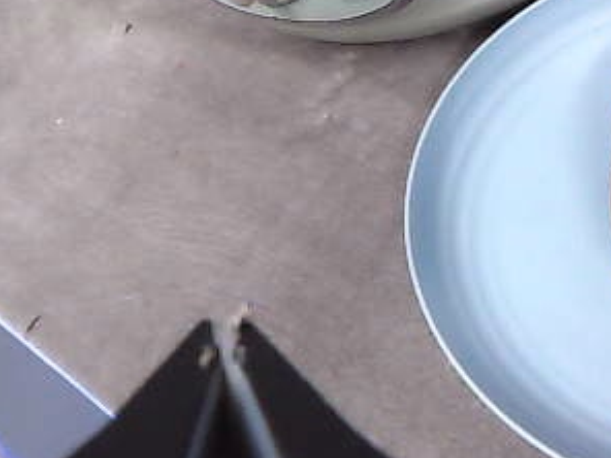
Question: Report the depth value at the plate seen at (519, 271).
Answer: From the viewpoint of this photo, the plate seen at (519, 271) is 344 mm away.

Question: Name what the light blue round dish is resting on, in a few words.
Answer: A brownish-grey surface

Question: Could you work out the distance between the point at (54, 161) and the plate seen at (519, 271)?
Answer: The point at (54, 161) and the plate seen at (519, 271) sit about 228 mm from each other.

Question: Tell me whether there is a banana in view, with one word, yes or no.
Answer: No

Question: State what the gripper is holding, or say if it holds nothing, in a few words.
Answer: Nothing visible

